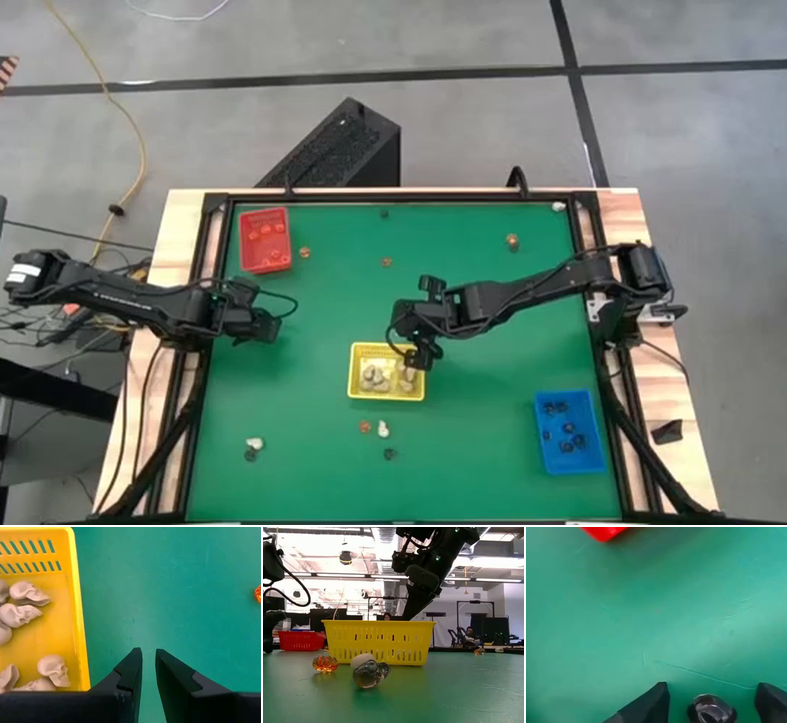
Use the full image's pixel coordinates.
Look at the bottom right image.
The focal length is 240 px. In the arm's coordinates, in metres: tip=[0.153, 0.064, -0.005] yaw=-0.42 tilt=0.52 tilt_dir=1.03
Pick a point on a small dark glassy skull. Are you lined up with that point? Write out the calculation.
Small dark glassy skull: at (711, 721)
Where the gripper would land: (713, 694)
Offset right in the picture ~ -0.003 m
Offset up in the picture ~ -0.011 m
Picture right, in the arm's axes = (cos(yaw), sin(yaw)) = (cos(-0.42), sin(-0.42)) = (0.913, -0.408)
Picture up, in the arm's axes = (-sin(yaw), cos(yaw)) = (0.408, 0.913)
Move = offset right * picture right + offset up * picture up = -0.003 * (0.913, -0.408) + (-0.011) * (0.408, 0.913) = (-0.007, -0.009) m
Target = tip + move = (0.153, 0.064) + (-0.007, -0.009) = (0.146, 0.055) m
Length of the move = sqrt((-0.007)**2 + (-0.009)**2) = 0.011 m
Lined up (within 0.02 m)? 0.011 < 0.02, so yes
